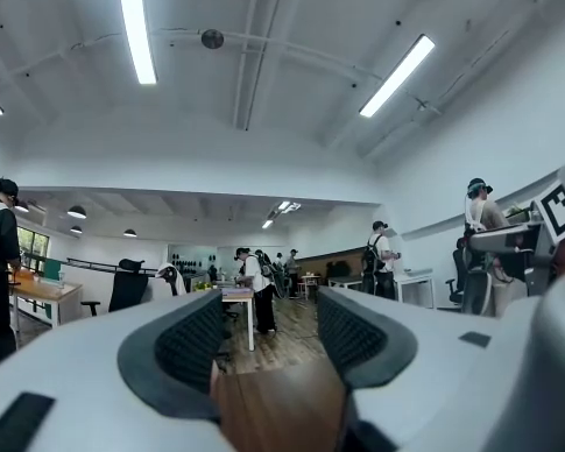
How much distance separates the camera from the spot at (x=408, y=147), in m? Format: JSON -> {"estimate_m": 2.72}
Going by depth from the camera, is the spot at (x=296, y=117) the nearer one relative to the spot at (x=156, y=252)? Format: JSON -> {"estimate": true}
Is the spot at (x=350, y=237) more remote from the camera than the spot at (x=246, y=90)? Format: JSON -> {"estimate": true}
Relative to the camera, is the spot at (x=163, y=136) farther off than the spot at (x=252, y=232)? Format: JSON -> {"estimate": false}
